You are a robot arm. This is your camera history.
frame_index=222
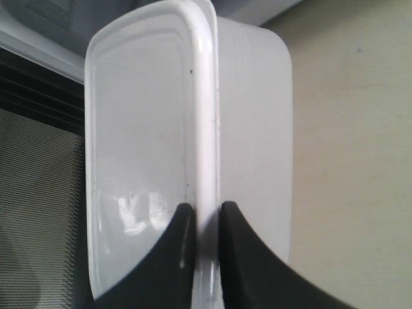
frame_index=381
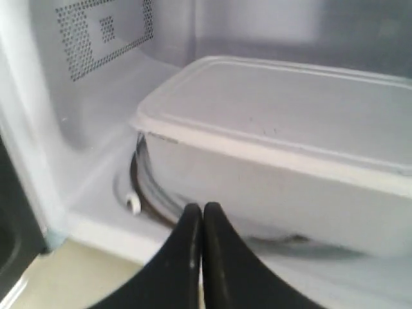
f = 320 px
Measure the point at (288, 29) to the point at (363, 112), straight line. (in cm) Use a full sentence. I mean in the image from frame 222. Taking depth into account, the point at (288, 29) and the point at (363, 112) are 13.1 cm apart.
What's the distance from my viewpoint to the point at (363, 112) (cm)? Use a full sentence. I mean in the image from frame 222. Seen from the camera, the point at (363, 112) lies at a depth of 25.5 cm.
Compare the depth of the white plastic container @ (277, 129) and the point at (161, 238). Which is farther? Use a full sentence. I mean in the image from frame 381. Of the two, the white plastic container @ (277, 129) and the point at (161, 238), the farther is the point at (161, 238).
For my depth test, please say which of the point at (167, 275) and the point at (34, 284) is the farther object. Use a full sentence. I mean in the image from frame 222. As for the point at (167, 275) and the point at (34, 284), the farther away is the point at (34, 284).
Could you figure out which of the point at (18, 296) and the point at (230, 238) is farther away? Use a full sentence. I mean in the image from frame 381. Between the point at (18, 296) and the point at (230, 238), the one lying at greater depth is the point at (18, 296).
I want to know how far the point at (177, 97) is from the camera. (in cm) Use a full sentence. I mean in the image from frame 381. From where the picture was taken, the point at (177, 97) is about 20.2 cm away.
